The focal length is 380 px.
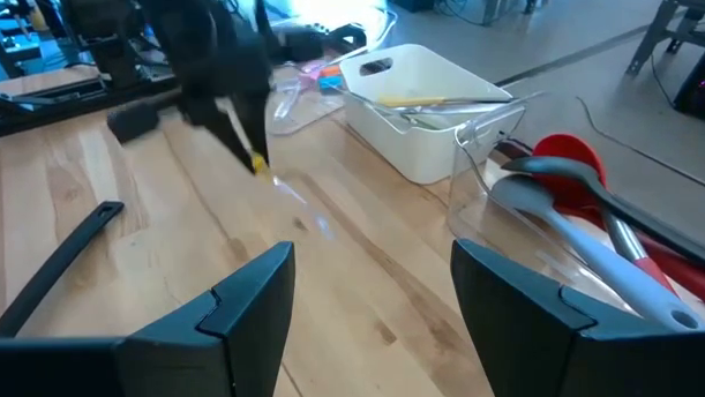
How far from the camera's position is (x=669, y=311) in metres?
0.197

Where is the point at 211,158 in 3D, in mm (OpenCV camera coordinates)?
(-178, -51, 471)

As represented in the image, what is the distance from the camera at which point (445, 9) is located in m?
3.482

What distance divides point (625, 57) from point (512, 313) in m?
3.525

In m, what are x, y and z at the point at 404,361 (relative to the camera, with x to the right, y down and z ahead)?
(0.040, 0.127, 0.293)

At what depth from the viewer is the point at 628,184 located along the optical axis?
179.1 cm

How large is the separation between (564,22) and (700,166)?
198.3 cm

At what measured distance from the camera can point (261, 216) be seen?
0.400m

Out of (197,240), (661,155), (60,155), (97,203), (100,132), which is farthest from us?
(661,155)

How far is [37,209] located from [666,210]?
7.003ft

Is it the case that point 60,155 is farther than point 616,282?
Yes

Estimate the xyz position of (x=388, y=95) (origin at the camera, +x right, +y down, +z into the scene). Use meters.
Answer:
(0.051, -0.148, 0.535)

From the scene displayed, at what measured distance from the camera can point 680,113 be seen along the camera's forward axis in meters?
2.230

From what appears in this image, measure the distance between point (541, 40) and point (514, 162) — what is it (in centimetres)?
317.6

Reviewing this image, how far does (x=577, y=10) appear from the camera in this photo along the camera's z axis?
350.5 cm

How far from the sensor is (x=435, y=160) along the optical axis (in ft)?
1.336

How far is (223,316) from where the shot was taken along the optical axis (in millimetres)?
64

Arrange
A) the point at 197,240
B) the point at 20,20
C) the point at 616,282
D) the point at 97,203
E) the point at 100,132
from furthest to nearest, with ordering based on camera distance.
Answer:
the point at 20,20, the point at 100,132, the point at 97,203, the point at 197,240, the point at 616,282

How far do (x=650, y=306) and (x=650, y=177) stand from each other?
207.0 centimetres

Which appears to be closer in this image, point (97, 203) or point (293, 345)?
point (293, 345)

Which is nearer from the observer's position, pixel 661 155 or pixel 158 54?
pixel 158 54

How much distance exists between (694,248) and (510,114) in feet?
0.620

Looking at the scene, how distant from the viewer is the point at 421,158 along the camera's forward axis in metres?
0.409
